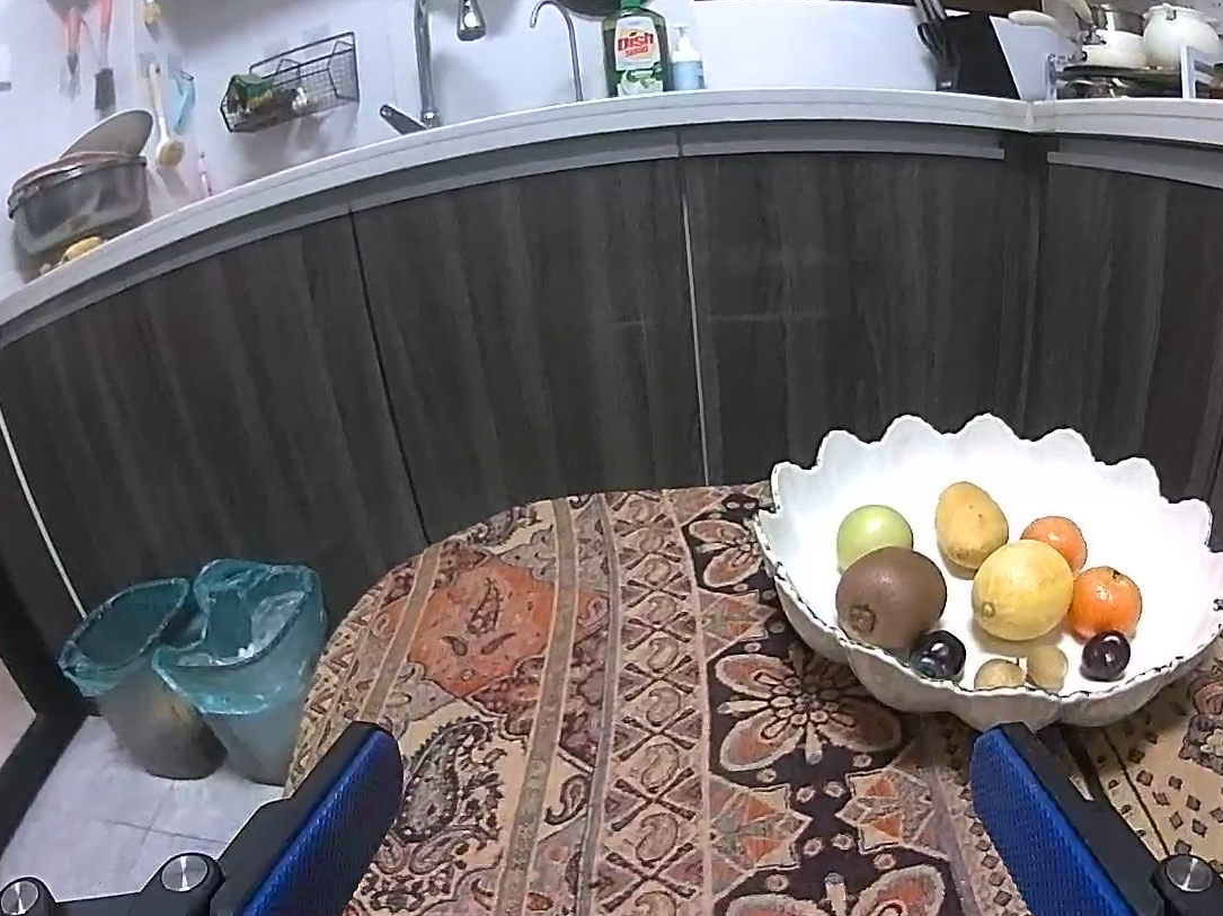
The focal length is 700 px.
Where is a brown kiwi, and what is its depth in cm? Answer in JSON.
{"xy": [892, 596], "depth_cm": 34.2}
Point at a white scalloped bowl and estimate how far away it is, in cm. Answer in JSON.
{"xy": [1142, 534], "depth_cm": 37.8}
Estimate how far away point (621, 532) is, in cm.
50.5
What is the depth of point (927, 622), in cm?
34.3
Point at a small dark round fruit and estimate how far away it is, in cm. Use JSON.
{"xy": [1104, 657], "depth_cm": 30.9}
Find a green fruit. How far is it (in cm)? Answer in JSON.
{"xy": [866, 530], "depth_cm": 39.6}
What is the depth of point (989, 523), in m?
0.40
